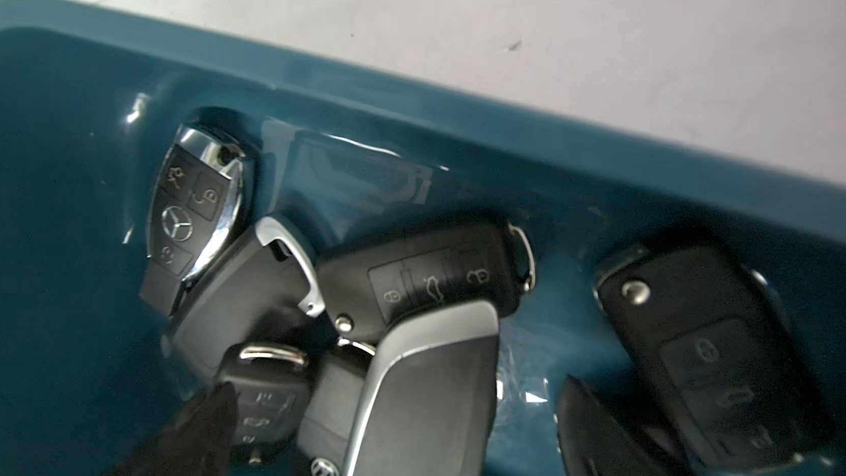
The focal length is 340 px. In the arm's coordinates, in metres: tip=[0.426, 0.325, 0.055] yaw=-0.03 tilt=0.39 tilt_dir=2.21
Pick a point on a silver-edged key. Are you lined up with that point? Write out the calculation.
Silver-edged key: pixel (426, 403)
Going straight down, the gripper lands at: (401, 396)
Offset right in the image ~ 0.007 m
Offset up in the image ~ -0.001 m
Image right, in the arm's axes = (cos(yaw), sin(yaw)) = (cos(-0.03), sin(-0.03)) = (1.000, -0.030)
Image up, in the arm's axes = (-sin(yaw), cos(yaw)) = (0.030, 1.000)
Move = offset right * image right + offset up * image up = 0.007 * (1.000, -0.030) + (-0.001) * (0.030, 1.000) = (0.007, -0.001) m
Goal = tip + move = (0.426, 0.325) + (0.007, -0.001) = (0.433, 0.324) m
Distance to move = sqrt(0.007**2 + (-0.001)**2) = 0.007 m
Lined up (within 0.02 m)? 0.007 < 0.02, so yes
